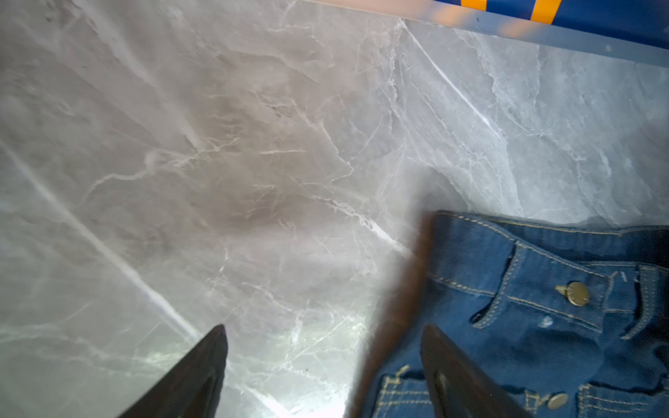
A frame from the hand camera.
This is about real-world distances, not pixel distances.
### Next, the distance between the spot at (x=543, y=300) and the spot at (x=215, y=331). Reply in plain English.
distance from the spot at (x=543, y=300) to the spot at (x=215, y=331) is roughly 22.0cm

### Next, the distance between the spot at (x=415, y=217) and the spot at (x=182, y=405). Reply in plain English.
distance from the spot at (x=415, y=217) to the spot at (x=182, y=405) is roughly 15.3cm

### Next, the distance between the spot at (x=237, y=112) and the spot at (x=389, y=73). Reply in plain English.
distance from the spot at (x=237, y=112) to the spot at (x=389, y=73) is roughly 10.9cm

